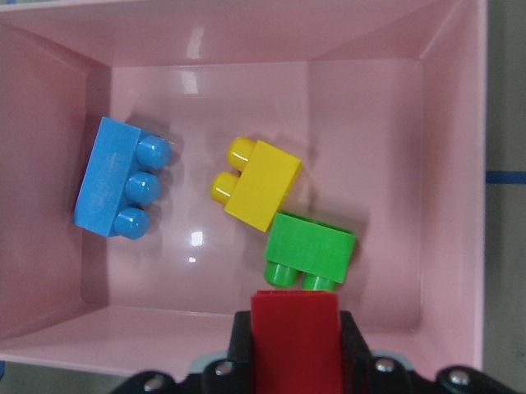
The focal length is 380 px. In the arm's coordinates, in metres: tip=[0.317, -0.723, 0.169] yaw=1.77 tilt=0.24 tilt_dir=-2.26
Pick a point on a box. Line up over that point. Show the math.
Box: pixel (367, 89)
Going straight down, the gripper lands at: (292, 335)
Error right in the picture ~ 0.051 m
Error up in the picture ~ 0.159 m
Picture right, in the arm's axes = (cos(yaw), sin(yaw)) = (cos(1.77), sin(1.77)) = (-0.198, 0.980)
Picture up, in the arm's axes = (-sin(yaw), cos(yaw)) = (-0.980, -0.198)
Move = error right * picture right + error up * picture up = 0.051 * (-0.198, 0.980) + 0.159 * (-0.980, -0.198) = (-0.166, 0.018) m
Target = tip + move = (0.317, -0.723) + (-0.166, 0.018) = (0.151, -0.705) m
Length of the move = sqrt((-0.166)**2 + 0.018**2) = 0.167 m
Lined up already (within 0.02 m)? 0.167 >= 0.02, so no
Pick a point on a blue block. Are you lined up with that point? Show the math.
Blue block: pixel (119, 185)
Going straight down, the gripper lands at: (292, 335)
Error right in the picture ~ -0.152 m
Error up in the picture ~ 0.084 m
Picture right, in the arm's axes = (cos(yaw), sin(yaw)) = (cos(1.77), sin(1.77)) = (-0.198, 0.980)
Picture up, in the arm's axes = (-sin(yaw), cos(yaw)) = (-0.980, -0.198)
Move = error right * picture right + error up * picture up = -0.152 * (-0.198, 0.980) + 0.084 * (-0.980, -0.198) = (-0.052, -0.166) m
Target = tip + move = (0.317, -0.723) + (-0.052, -0.166) = (0.265, -0.889) m
Length of the move = sqrt((-0.052)**2 + (-0.166)**2) = 0.174 m
Lined up (within 0.02 m)? 0.174 >= 0.02, so no
